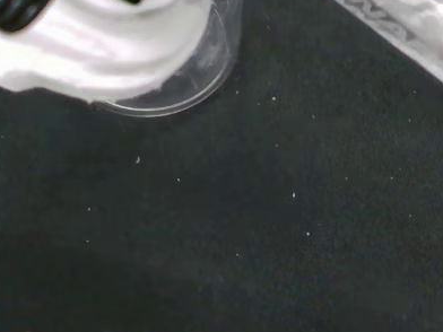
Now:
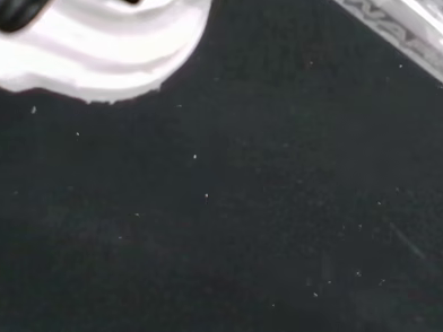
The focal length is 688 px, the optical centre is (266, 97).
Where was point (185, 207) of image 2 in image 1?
[287, 247]
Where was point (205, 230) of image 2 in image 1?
[308, 271]
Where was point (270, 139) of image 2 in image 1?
[374, 174]
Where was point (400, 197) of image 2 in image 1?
out of view
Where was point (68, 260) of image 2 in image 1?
[172, 303]
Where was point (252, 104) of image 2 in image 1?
[352, 140]
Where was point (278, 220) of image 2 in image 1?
[388, 258]
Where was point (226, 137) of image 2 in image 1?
[326, 175]
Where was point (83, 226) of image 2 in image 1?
[185, 270]
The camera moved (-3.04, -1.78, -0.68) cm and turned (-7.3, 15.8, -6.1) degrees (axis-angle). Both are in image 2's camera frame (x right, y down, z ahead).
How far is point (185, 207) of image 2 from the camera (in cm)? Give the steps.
In image 1: (287, 247)
Lens distortion: small
Corrected for the turn = (287, 247) rotated by (7.3, -15.8, 6.1) degrees = (84, 151)
Disparity in x = 84 - 185 = -101 px
Pixels from centre = 84 - 266 = -182 px
Depth = (focal length * move right - pixels from centre * move ahead) / disparity = (688 * (-3.04) - (-182) * (-0.68)) / (-101) = (-2091.52 - 123.76) / (-101) = -2215.28 / (-101) = 21.9 cm
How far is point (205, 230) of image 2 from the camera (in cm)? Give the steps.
In image 1: (308, 271)
Lens distortion: small
Corrected for the turn = (308, 271) rotated by (7.3, -15.8, 6.1) degrees = (103, 176)
Disparity in x = 103 - 205 = -102 px
Pixels from centre = 103 - 266 = -163 px
Depth = (focal length * move right - pixels from centre * move ahead) / disparity = (688 * (-3.04) - (-163) * (-0.68)) / (-102) = (-2091.52 - 110.84) / (-102) = -2202.36 / (-102) = 21.6 cm
